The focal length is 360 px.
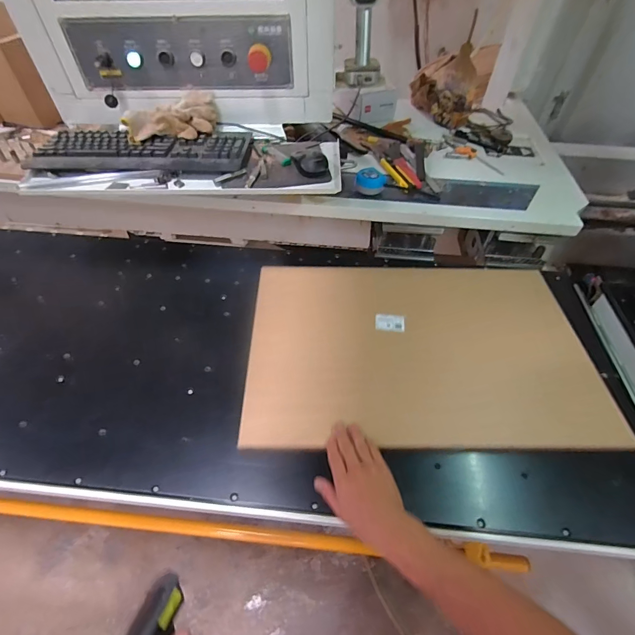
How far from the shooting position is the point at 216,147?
740 mm

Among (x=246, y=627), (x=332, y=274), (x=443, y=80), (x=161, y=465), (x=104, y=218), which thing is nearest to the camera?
(x=161, y=465)

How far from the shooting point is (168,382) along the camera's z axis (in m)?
0.67

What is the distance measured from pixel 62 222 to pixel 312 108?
104.7 cm

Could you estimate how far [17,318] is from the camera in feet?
2.49

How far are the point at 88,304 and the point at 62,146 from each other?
12.74 inches

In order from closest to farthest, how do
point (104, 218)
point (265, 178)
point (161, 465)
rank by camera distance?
point (161, 465) → point (265, 178) → point (104, 218)

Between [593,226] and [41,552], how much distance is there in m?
2.03

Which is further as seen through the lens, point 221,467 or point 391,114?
point 391,114

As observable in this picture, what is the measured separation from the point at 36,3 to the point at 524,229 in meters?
1.05

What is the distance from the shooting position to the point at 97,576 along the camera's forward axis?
118.5 centimetres

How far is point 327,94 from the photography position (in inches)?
30.23

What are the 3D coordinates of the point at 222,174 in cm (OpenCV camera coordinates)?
(-18.7, -28.2, 71.3)

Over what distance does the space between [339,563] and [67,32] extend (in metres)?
1.54

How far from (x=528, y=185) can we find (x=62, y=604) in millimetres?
1825

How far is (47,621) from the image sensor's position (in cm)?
112.9

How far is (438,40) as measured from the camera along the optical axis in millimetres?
1866

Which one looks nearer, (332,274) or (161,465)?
(161,465)

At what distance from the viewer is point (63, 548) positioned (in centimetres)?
121.4

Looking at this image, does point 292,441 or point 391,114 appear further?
point 391,114

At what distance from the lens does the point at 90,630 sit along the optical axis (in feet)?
3.68

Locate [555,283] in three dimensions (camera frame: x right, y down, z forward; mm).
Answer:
(587, -85, 893)

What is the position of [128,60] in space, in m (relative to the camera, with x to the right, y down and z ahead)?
(-0.375, -0.510, 0.717)
